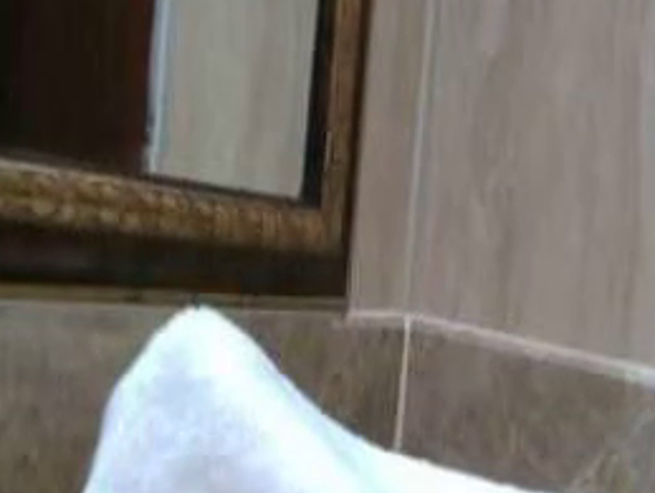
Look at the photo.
Is the surface at column 572, row 307 out past 0.7 m from the camera?

no

Estimate depth: the surface at column 405, row 8.

0.630 m

i need the depth for the surface at column 274, row 259

0.523 m

is the surface at column 459, row 173 closer than 0.31 m to the camera

no

What distance is the surface at column 36, row 206 from the camera at?

0.408 m

Is the surface at column 373, row 345 more than 0.9 m from where the picture was taken?

no

What's the range from the camera to the surface at column 633, row 84?

0.518 m

How far is it from the surface at column 36, row 206 over to the surface at column 274, row 259?

0.159 m

